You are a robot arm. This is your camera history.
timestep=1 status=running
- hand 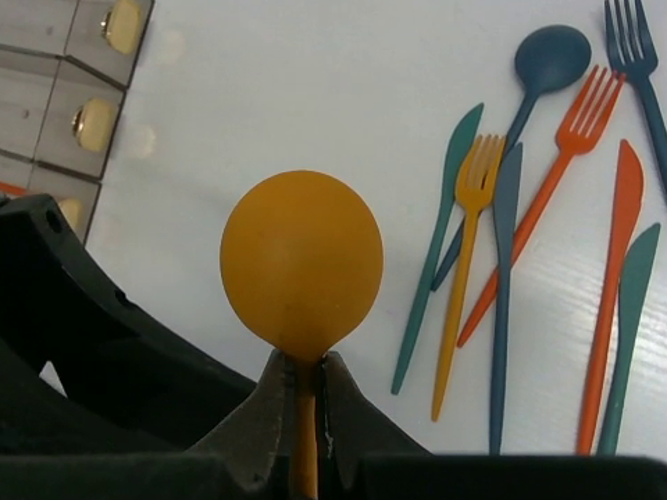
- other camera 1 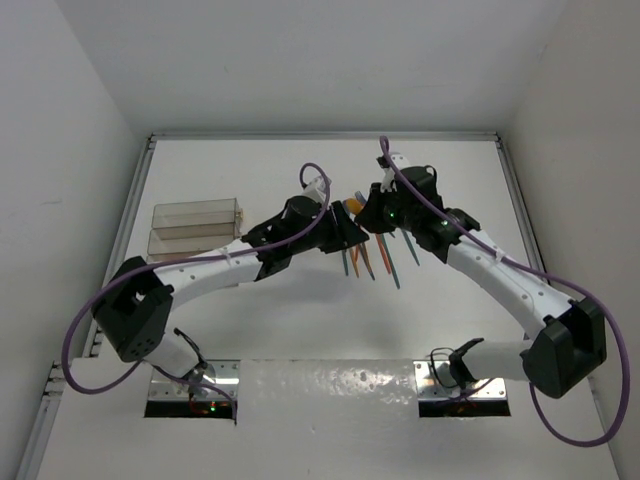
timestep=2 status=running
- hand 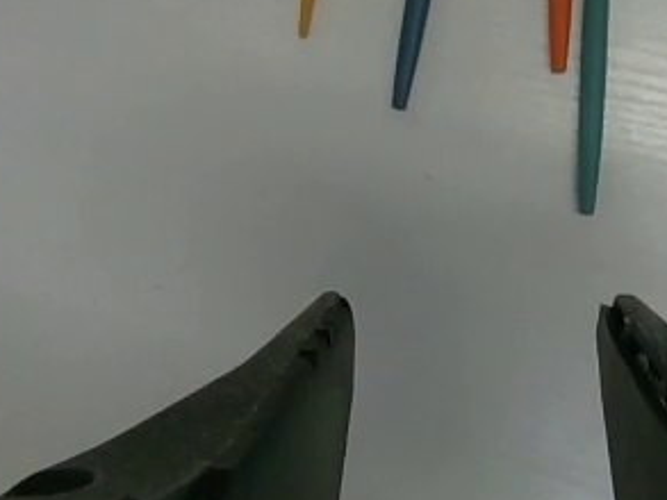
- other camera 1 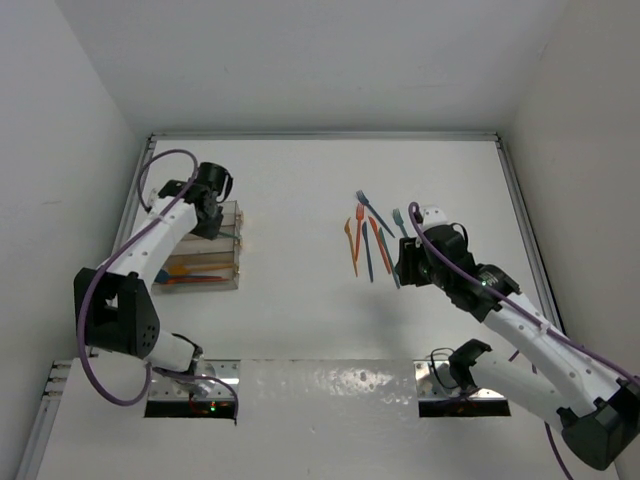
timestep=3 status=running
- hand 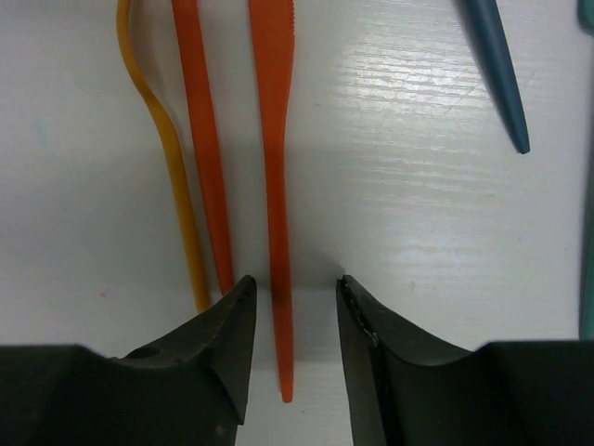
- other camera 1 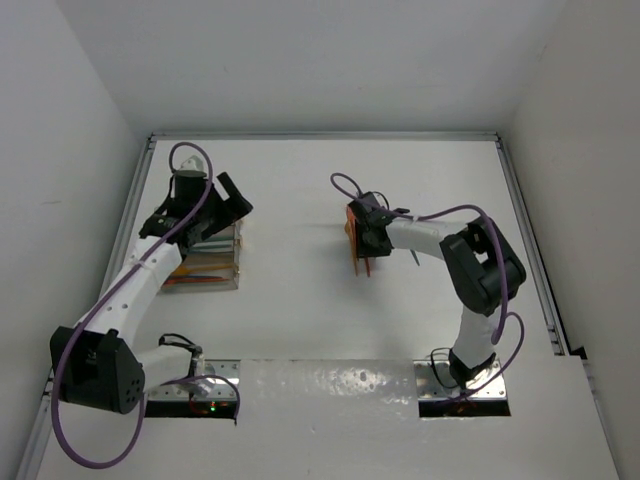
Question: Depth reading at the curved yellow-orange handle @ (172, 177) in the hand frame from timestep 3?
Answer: Approx. 0.131 m.

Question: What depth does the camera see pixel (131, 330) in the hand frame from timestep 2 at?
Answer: Approx. 0.332 m.

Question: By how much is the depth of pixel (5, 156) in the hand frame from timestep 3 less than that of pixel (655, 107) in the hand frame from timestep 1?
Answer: 0.177 m.

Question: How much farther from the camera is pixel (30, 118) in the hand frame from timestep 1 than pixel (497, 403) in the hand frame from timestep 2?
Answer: 0.186 m.

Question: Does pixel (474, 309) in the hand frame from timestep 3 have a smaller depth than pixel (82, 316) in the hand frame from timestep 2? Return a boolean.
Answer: True

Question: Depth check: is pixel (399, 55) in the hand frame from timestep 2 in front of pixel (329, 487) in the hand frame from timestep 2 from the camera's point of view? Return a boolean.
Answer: False

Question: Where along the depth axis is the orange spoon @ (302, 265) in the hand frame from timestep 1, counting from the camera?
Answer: Approx. 0.132 m.

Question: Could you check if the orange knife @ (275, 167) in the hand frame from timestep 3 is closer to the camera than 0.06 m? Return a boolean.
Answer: False

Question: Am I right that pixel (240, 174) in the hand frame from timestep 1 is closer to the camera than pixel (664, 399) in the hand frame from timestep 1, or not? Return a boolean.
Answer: False

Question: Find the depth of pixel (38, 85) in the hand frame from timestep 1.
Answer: Approx. 0.484 m.

